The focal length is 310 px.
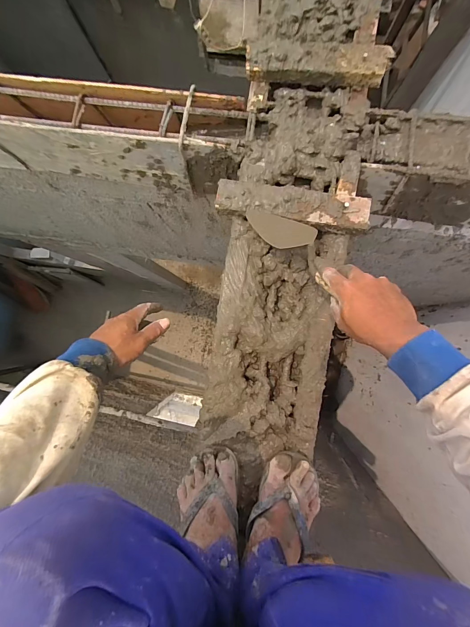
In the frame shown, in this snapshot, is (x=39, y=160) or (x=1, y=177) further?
(x=1, y=177)

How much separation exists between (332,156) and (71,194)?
0.809m

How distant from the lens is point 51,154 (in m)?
0.709

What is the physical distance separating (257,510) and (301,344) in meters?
0.287

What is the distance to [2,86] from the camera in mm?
639

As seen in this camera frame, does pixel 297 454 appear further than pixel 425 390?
Yes

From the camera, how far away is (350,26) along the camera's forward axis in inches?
23.35

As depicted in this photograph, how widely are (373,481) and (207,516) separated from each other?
2380 millimetres

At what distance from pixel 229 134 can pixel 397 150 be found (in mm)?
335

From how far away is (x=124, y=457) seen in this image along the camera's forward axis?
202.3 cm

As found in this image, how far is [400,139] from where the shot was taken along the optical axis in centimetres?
58.0

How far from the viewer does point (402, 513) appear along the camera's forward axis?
6.701ft

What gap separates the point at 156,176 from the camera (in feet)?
2.421

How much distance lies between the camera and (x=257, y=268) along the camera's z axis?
597mm

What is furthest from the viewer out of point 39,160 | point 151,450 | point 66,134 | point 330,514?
point 151,450

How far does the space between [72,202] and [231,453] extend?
965mm

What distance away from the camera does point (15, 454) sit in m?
0.281

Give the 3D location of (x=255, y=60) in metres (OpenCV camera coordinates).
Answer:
(0.038, -0.458, 0.569)

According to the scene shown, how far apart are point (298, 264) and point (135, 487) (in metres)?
1.698

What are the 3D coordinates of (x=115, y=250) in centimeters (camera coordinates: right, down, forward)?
(-69.1, -36.4, 181.2)

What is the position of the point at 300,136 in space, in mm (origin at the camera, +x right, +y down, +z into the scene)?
(120, -326, 576)

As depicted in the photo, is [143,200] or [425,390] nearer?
[425,390]

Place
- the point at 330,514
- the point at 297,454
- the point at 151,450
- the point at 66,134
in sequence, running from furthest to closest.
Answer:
the point at 151,450 > the point at 330,514 > the point at 66,134 > the point at 297,454
